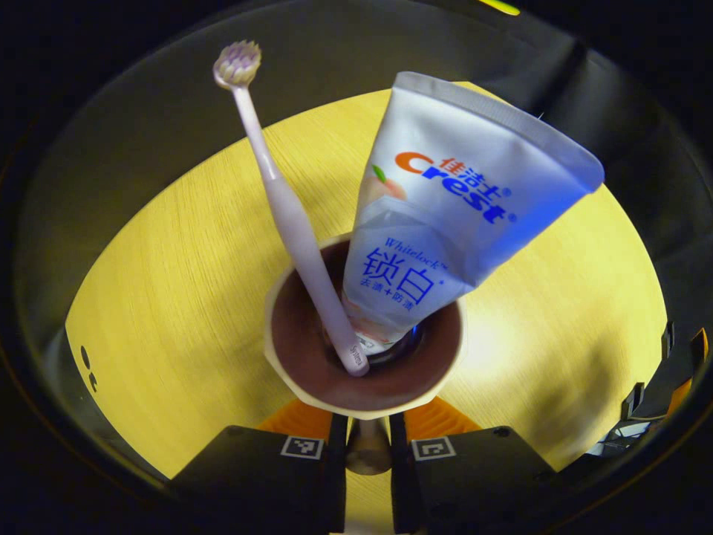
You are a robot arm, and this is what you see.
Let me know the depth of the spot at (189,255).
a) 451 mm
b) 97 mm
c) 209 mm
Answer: c)
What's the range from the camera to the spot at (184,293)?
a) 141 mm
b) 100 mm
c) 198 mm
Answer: c)
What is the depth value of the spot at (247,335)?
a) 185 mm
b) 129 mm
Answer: a)
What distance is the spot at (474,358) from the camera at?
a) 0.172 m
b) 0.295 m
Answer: a)
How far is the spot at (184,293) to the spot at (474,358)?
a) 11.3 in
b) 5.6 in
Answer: a)
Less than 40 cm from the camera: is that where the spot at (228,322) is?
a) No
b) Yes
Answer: b)
